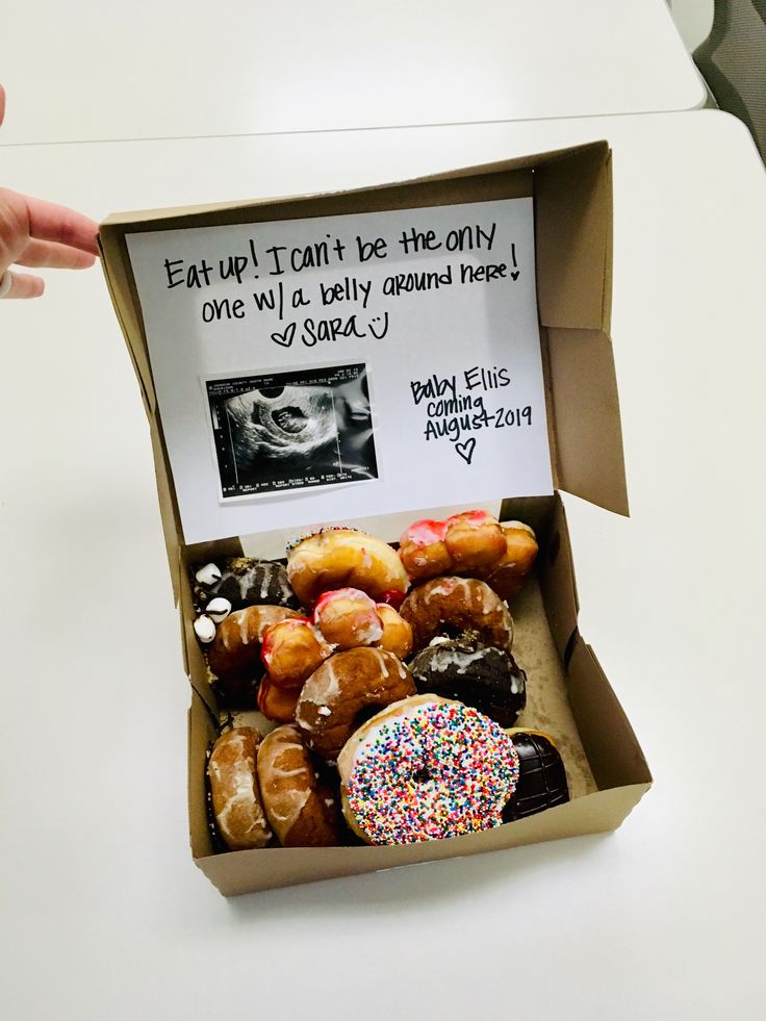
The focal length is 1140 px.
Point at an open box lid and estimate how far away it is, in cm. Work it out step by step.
Location: (432, 208)
Endpoints: (136, 362), (607, 316)
Size in the image = √((607 - 136)² + (362 - 316)²) = 473 px
Physical size ≈ 31.4 cm
Distance from the camera = focal length · physical size / size in the image = 1140 · 31.4 / 473 = 75.7 cm
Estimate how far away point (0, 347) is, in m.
0.975
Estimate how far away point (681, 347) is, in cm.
97.6
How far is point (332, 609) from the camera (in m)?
0.753
